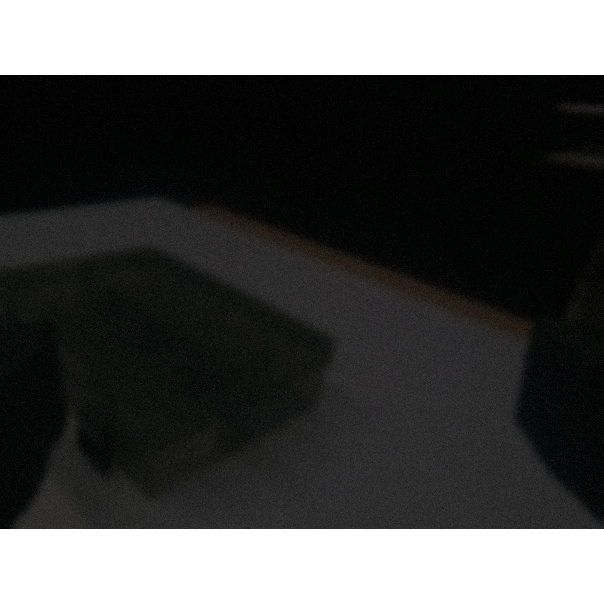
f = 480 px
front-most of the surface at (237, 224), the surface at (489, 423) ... The surface at (489, 423).
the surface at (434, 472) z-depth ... 10.7 inches.
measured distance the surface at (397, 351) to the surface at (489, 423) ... 3.6 inches.
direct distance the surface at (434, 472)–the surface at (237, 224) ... 21.0 inches.
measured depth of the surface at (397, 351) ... 15.3 inches.
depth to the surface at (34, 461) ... 2.8 inches.
